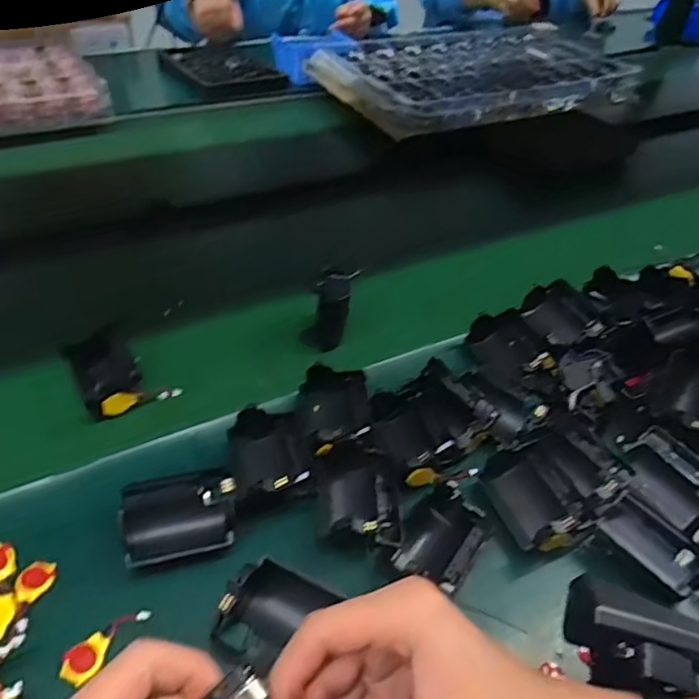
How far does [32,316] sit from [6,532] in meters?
0.48

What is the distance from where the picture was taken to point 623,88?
1081mm

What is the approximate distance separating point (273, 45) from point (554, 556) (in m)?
0.96

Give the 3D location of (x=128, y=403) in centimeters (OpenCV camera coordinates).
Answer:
(-17.5, 4.3, 45.8)

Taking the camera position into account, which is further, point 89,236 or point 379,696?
point 89,236

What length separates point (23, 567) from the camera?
36.1 centimetres

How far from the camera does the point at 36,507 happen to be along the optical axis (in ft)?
1.22

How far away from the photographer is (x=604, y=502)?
39.2 centimetres

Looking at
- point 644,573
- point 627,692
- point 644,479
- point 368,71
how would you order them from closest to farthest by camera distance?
point 627,692, point 644,573, point 644,479, point 368,71

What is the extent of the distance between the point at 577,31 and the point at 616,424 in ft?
5.02

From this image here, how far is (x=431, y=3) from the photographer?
1529 mm

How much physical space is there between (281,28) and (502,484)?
1.19 metres

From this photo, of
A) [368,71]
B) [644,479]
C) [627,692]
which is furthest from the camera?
[368,71]

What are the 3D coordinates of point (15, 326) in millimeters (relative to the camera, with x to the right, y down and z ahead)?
(-438, -30, 762)

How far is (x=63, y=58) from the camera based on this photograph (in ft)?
3.04

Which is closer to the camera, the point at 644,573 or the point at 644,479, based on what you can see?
the point at 644,573

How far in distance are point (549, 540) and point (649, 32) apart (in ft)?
5.79

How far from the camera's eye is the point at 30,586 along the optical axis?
34.6 cm

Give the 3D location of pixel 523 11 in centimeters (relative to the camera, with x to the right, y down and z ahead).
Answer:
(40.9, -79.5, 137.0)

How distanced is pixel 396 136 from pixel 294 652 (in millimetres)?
739

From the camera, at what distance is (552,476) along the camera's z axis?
1.367ft

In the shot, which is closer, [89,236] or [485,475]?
[485,475]

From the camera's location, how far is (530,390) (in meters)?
0.48
